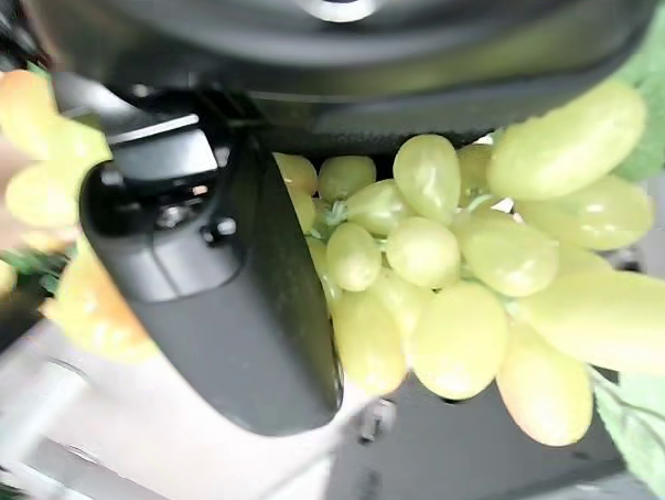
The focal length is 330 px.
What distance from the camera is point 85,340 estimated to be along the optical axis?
0.104 metres

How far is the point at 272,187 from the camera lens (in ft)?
0.245

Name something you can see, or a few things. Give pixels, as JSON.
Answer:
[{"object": "grapes", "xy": [451, 304]}]

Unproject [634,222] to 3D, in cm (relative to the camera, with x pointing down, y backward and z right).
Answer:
(-0.7, -9.0, 8.1)

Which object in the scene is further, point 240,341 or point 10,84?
point 10,84

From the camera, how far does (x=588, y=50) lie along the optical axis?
0.046m

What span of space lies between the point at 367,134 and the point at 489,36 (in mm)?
48

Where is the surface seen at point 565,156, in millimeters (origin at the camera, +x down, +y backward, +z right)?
(-24, -86, 59)

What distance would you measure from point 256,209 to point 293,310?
2.8cm

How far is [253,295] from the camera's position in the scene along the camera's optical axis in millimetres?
65

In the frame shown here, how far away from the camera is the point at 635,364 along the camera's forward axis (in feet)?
0.263

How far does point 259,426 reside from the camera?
0.094 meters

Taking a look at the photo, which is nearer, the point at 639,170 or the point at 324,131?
the point at 324,131

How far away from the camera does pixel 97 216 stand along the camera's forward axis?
5.6 centimetres

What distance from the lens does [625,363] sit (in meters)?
0.081

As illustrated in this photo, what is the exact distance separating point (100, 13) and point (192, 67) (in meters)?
0.011

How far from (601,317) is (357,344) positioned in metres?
0.062

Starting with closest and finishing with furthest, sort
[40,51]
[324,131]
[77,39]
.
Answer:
[77,39] < [324,131] < [40,51]
